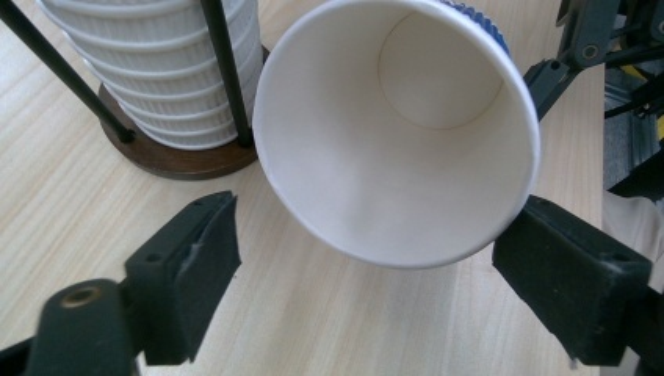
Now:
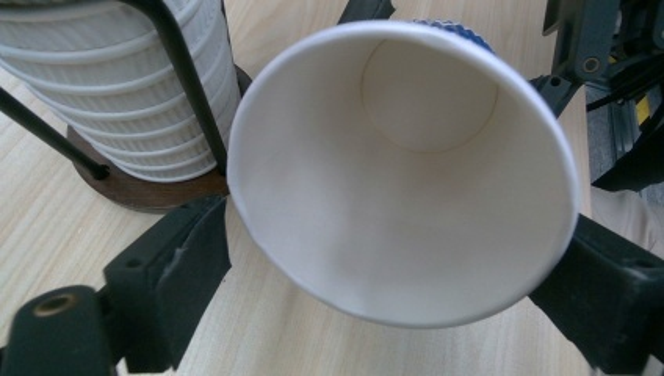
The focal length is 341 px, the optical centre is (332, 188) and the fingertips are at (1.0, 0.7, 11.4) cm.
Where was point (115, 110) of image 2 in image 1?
[149, 69]
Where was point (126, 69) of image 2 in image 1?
[164, 28]
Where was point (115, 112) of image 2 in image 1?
[148, 71]
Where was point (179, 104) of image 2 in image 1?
[209, 68]
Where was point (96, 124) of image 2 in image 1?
[129, 82]
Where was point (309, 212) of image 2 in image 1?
[326, 176]
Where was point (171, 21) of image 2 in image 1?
out of view
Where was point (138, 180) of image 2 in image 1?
[161, 146]
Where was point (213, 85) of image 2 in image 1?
[242, 54]
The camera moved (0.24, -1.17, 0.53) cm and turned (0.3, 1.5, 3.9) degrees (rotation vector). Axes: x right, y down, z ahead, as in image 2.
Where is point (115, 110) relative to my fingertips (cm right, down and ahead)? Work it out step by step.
Same point in image 1: (149, 69)
Lens distortion: small
Without the rotation = (149, 69) rotated by (-0.3, -1.5, -3.9) degrees = (130, 82)
Shift in y = 82 - 110 = -28 px
Pixels from centre = 82 - 188 = -106 px
Depth = (focal length × move down - pixels from centre × move ahead) / shift = (341 × (-1.17) - (-106) × 0.53) / (-28) = (-398.97 - (-56.18)) / (-28) = -342.79 / (-28) = 12.2 cm
Right of the camera = (x - centre x) × depth / focal length = (115 - 332) × 12.2 / 341 = -7.8 cm
Down from the camera = (y - centre y) × depth / focal length = (110 - 188) × 12.2 / 341 = -2.8 cm
From the fingertips = (right, down, depth) - fingertips = (-7.8, -2.8, 12.2) - (1.0, 0.7, 11.4) = (-8.8, -3.5, 0.8) cm
If I closed now, would that point be between the fingertips? no
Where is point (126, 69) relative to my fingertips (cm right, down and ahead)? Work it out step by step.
Same point in image 1: (164, 28)
Lens distortion: small
Without the rotation = (164, 28) rotated by (-0.3, -1.5, -3.9) degrees = (143, 40)
Shift in y = 40 - 69 = -29 px
Pixels from centre = 40 - 188 = -148 px
Depth = (focal length × move down - pixels from centre × move ahead) / shift = (341 × (-1.17) - (-148) × 0.53) / (-29) = (-398.97 - (-78.44)) / (-29) = -320.53 / (-29) = 11.1 cm
Right of the camera = (x - centre x) × depth / focal length = (126 - 332) × 11.1 / 341 = -6.7 cm
Down from the camera = (y - centre y) × depth / focal length = (69 - 188) × 11.1 / 341 = -3.9 cm
From the fingertips = (right, down, depth) - fingertips = (-6.7, -3.9, 11.1) - (1.0, 0.7, 11.4) = (-7.7, -4.6, -0.3) cm
If I closed now, would that point be between the fingertips? no
